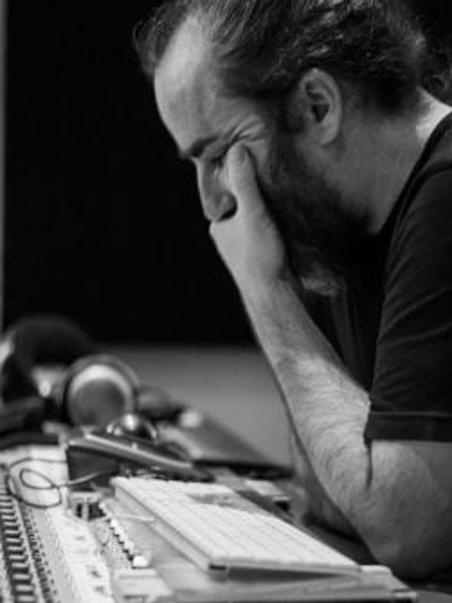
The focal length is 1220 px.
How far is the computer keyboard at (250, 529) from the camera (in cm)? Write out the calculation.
Edges: (114, 482), (360, 567)
Physical size ~ 23.8 cm
Size in pixels = sqrt((360 - 114)**2 + (567 - 482)**2) = 260 px
Distance = focal length * physical size / size in pixels = 1220 * 23.8 / 260 = 111.7 cm
